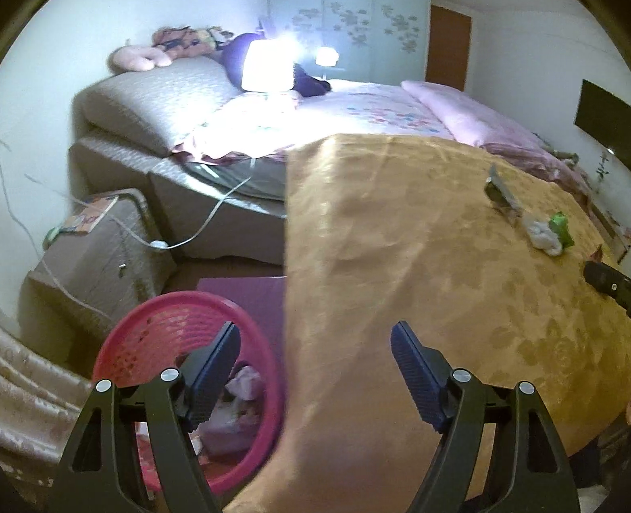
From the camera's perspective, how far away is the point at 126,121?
24.00 inches

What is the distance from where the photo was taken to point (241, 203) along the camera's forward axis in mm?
773

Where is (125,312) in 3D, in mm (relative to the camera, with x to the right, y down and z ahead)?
(-639, 182, 641)

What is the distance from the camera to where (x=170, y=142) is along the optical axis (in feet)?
2.390

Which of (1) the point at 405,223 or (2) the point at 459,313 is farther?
(1) the point at 405,223

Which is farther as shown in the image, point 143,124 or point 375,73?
point 375,73

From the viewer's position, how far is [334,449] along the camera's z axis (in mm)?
102

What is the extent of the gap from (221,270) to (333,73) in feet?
10.770

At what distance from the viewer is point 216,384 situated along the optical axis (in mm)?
80

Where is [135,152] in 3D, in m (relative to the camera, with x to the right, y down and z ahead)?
(-0.656, -0.386, 0.674)

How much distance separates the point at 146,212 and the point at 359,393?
0.889 meters

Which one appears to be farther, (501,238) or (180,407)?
(501,238)

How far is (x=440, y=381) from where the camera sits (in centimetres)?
6.9

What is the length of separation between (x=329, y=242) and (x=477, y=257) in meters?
0.141

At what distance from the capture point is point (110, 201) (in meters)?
0.636

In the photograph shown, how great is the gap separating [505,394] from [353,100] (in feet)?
4.972

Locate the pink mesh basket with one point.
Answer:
(125, 346)

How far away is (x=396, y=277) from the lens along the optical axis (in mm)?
180
